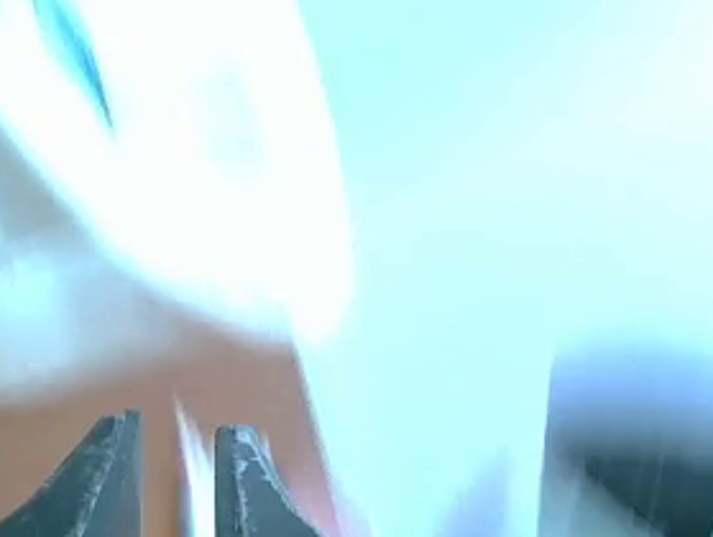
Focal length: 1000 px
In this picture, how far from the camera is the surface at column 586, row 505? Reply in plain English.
The surface at column 586, row 505 sits about 0.287 m away.
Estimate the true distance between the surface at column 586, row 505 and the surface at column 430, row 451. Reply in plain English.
Looks like 0.613 m.
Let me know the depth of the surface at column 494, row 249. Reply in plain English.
I'd say 0.939 m.
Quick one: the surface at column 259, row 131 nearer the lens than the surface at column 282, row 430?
yep
